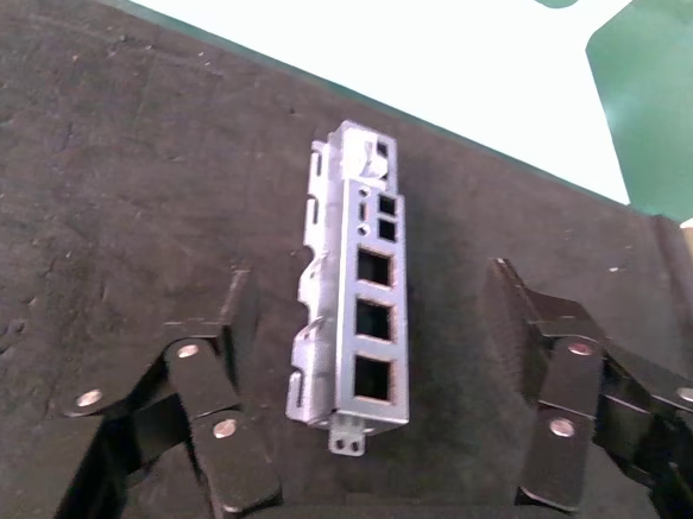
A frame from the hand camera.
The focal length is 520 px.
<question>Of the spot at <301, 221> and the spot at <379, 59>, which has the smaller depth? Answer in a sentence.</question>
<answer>In the comparison between the spot at <301, 221> and the spot at <379, 59>, the closer to the camera is the spot at <301, 221>.</answer>
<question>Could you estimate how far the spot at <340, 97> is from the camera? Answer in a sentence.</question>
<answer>The image puts the spot at <340, 97> at a depth of 255 millimetres.</answer>
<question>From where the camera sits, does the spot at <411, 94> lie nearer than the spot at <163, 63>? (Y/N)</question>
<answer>N</answer>
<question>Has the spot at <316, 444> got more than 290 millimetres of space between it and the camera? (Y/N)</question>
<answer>N</answer>
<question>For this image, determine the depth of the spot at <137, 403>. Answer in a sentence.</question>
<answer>The depth of the spot at <137, 403> is 102 millimetres.</answer>
